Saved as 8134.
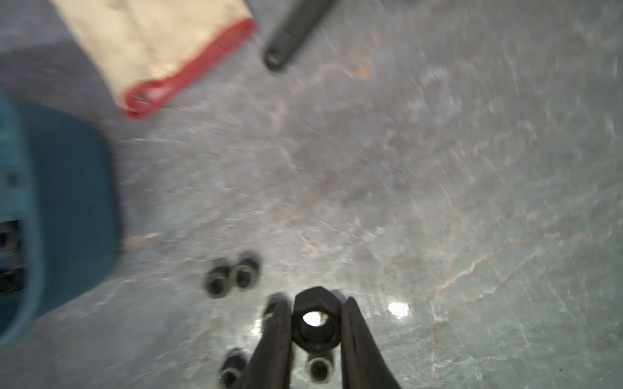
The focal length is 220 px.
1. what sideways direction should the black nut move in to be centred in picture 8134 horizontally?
Right
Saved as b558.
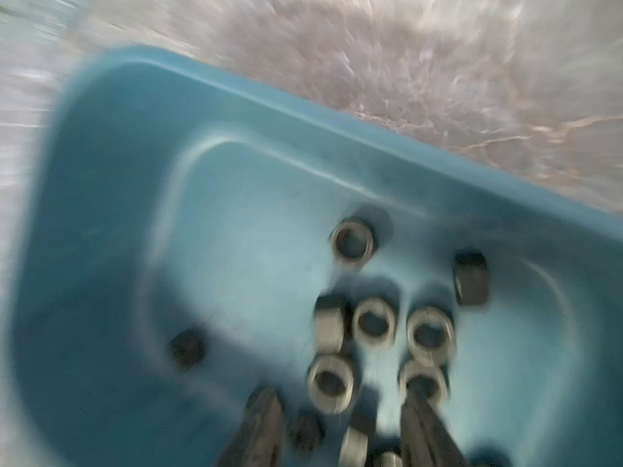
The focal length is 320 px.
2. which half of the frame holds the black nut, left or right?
Right
